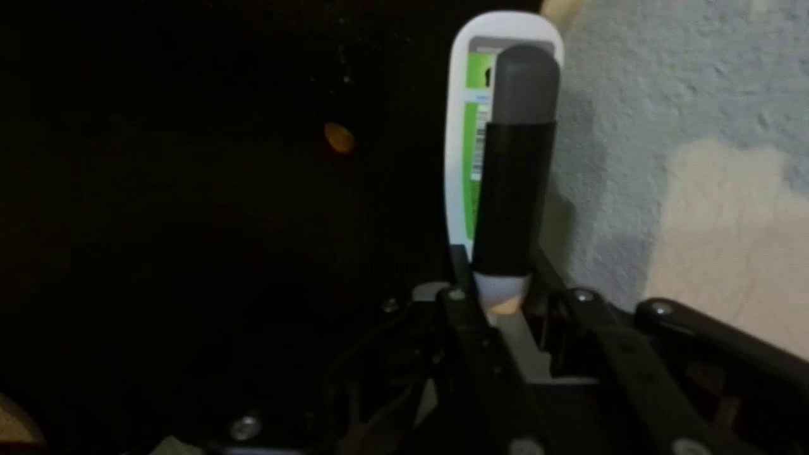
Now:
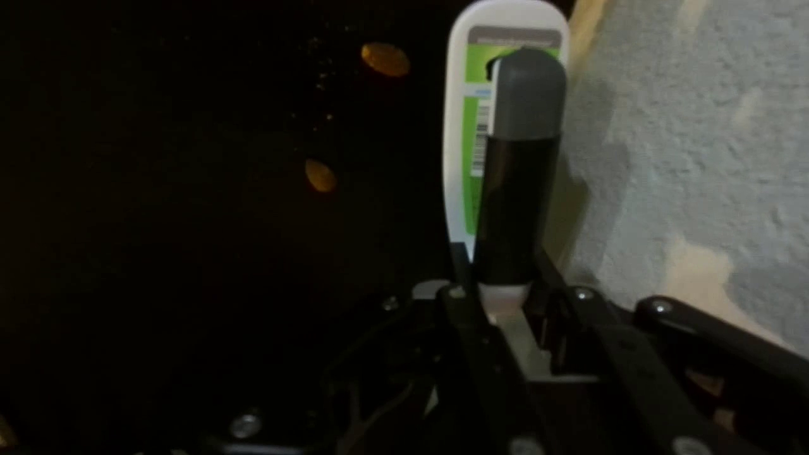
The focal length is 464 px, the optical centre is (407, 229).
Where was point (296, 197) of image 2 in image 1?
[315, 160]
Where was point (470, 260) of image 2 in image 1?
on the gripper
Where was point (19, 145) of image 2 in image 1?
[43, 124]
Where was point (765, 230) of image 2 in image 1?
[752, 131]
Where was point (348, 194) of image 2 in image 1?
[362, 154]
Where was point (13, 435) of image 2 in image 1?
[42, 435]
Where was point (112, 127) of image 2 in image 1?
[137, 100]
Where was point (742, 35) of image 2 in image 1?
out of view
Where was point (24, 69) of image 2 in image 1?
[48, 42]
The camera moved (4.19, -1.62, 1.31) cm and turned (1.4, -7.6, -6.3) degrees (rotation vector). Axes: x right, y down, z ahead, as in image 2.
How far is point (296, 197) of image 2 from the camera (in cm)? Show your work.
Match in image 1: (315, 160)
Lens distortion: small
With the camera's turn undone = (315, 160) rotated by (-1.4, 7.6, 6.3) degrees = (385, 166)
Parallax in x = 385 − 296 = 89 px
Pixels from centre = 385 − 407 = -22 px
Depth = (focal length × move right − pixels from centre × move ahead) / parallax = (464 × 4.19 − (-22) × 1.31) / 89 = (1944.16 − (-28.82)) / 89 = 1972.98 / 89 = 22.2 cm
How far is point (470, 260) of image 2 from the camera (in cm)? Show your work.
Match in image 1: it moves with the camera, so can't triangulate
Depth by eye ≈ 15.5 cm
